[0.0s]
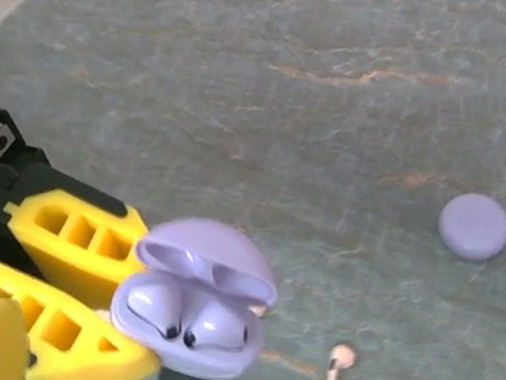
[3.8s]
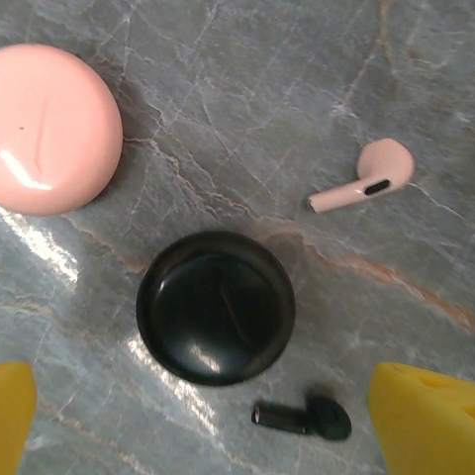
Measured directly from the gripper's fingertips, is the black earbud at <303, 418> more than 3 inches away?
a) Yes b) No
b) No
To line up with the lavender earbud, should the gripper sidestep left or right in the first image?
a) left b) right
a) left
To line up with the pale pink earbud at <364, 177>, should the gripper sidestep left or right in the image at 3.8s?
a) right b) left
a) right
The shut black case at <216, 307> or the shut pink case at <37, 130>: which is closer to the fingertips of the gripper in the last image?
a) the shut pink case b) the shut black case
b) the shut black case
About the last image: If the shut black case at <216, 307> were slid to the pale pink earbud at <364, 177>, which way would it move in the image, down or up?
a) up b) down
a) up
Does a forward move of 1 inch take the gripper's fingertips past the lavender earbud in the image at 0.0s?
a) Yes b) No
b) No
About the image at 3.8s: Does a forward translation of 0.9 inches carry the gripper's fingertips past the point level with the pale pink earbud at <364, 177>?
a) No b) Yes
a) No
